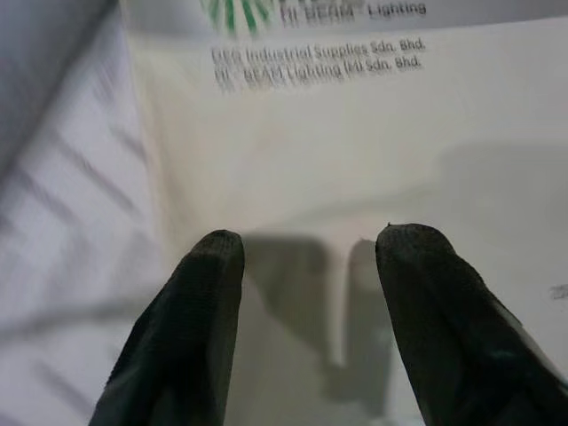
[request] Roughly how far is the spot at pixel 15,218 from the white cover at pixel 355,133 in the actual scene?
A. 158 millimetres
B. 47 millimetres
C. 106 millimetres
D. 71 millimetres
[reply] C. 106 millimetres
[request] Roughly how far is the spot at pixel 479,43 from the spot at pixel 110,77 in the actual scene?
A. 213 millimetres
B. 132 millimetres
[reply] B. 132 millimetres
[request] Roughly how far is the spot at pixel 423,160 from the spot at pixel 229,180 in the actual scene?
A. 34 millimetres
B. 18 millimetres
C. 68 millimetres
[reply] C. 68 millimetres
